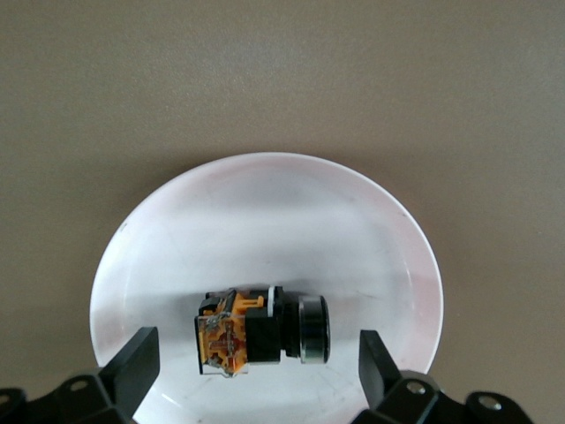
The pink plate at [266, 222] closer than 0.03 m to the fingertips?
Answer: No
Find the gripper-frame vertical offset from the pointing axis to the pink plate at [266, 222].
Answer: Up 5.3 cm
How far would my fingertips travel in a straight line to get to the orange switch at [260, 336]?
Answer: Approximately 0.4 cm
